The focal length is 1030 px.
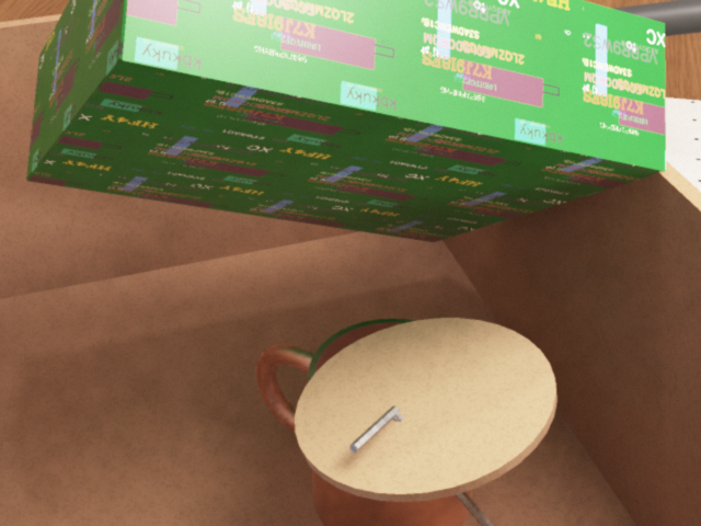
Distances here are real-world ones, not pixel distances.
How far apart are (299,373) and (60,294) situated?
0.529 ft

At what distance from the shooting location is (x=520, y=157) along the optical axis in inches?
15.33

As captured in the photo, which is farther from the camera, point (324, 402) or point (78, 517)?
point (78, 517)

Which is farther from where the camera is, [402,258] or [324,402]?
[402,258]

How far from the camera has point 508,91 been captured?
371 mm

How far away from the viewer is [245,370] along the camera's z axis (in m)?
0.556

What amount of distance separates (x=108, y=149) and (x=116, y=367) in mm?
188

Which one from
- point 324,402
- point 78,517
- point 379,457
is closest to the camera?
point 379,457

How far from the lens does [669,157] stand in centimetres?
73.8

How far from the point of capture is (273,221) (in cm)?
63.6

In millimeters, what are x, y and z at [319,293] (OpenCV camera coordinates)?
(-19, 18, 610)

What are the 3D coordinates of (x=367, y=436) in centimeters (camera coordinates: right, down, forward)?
(0.6, 6.5, 38.5)

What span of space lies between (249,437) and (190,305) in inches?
4.51

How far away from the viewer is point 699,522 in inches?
16.53

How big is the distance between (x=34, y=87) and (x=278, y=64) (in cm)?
25.4

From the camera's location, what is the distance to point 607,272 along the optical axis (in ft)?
1.490

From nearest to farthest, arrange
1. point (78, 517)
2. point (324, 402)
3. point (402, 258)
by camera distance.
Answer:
point (324, 402) < point (78, 517) < point (402, 258)

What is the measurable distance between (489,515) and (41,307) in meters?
0.289

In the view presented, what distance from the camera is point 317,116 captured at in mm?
353

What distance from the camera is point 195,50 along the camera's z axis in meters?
0.319

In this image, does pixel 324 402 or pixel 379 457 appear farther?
pixel 324 402

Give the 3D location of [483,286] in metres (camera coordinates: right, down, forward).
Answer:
(0.077, 0.014, 0.600)

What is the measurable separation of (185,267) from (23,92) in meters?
0.149
